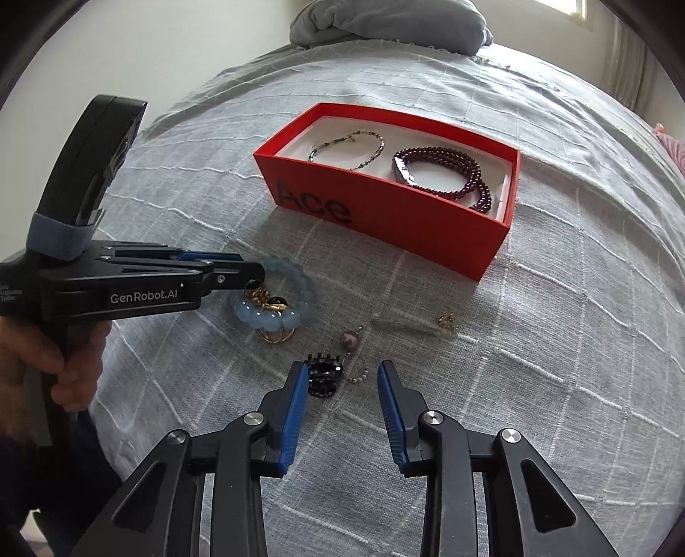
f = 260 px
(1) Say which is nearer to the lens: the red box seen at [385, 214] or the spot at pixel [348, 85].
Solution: the red box seen at [385, 214]
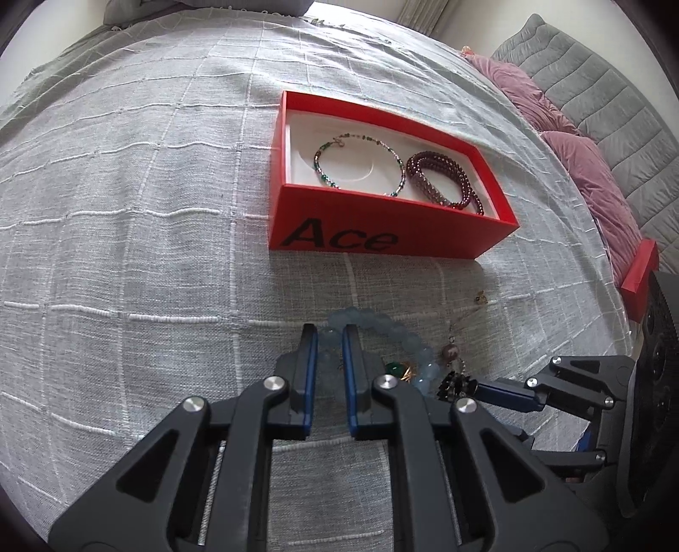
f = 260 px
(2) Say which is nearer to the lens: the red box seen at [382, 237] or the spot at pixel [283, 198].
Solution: the spot at pixel [283, 198]
